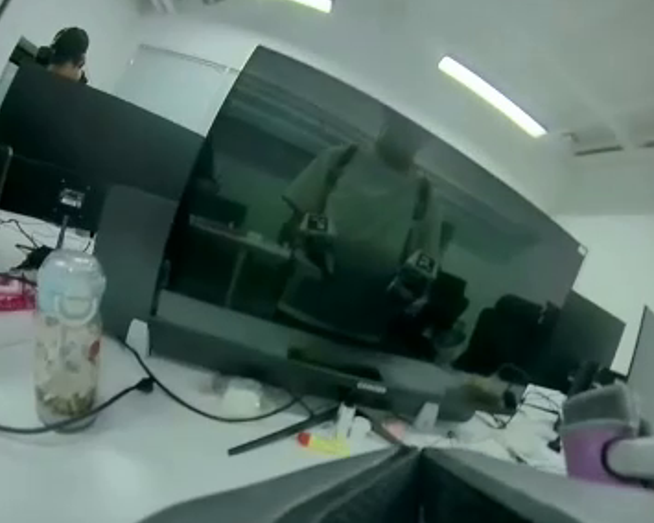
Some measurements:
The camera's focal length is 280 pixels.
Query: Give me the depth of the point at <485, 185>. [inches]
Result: approximately 14.0 inches
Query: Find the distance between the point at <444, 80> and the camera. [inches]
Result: approximately 114.1 inches
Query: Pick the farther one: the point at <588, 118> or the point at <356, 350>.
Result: the point at <588, 118>
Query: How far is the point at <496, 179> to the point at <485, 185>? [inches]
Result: approximately 0.9 inches
